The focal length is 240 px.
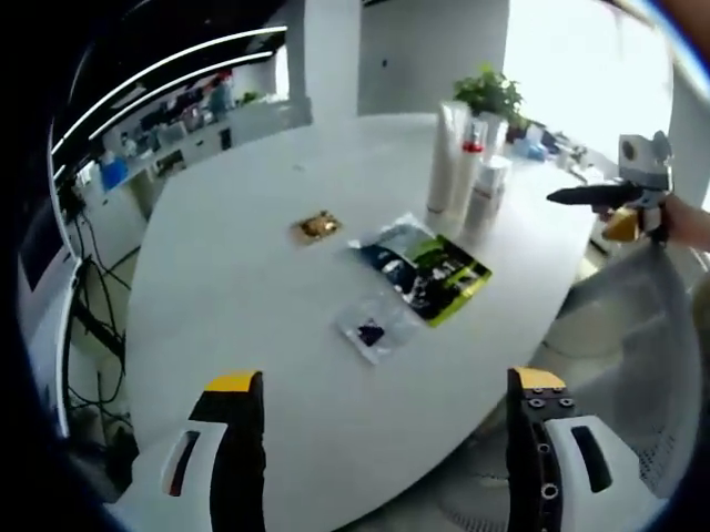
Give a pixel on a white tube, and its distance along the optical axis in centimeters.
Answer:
(447,155), 25.5 centimeters

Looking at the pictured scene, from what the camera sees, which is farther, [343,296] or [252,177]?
[252,177]

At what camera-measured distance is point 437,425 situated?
6.41 inches

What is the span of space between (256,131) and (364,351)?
1.203 meters

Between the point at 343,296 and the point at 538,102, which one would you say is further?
the point at 538,102

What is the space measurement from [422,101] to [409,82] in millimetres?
306

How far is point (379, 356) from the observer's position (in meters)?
0.209

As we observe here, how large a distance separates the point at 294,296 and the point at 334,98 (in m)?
2.834

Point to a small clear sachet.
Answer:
(372, 329)

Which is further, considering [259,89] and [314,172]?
[259,89]

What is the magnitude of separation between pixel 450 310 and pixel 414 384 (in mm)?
90

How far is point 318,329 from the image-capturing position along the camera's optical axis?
227mm

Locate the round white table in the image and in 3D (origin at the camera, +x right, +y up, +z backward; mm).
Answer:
(254, 299), at (-144, -32, -249)

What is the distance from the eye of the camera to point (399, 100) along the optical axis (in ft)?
7.864

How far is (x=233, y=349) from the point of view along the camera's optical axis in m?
0.204

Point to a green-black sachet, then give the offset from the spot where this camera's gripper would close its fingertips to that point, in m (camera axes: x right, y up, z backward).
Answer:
(425, 264), offset (0.062, 0.060, -0.159)

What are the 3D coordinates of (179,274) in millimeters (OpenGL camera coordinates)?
(-314, -3, -275)

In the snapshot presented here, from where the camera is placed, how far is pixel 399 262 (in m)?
0.285

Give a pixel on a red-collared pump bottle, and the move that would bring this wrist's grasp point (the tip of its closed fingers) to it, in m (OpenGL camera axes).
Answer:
(473, 150), offset (0.135, 0.219, -0.149)

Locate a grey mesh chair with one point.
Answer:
(655,366)

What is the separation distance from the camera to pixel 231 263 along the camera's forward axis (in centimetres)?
29.1

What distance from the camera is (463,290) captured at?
0.845ft

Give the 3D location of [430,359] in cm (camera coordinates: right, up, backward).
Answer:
(5.1, -8.2, -20.5)
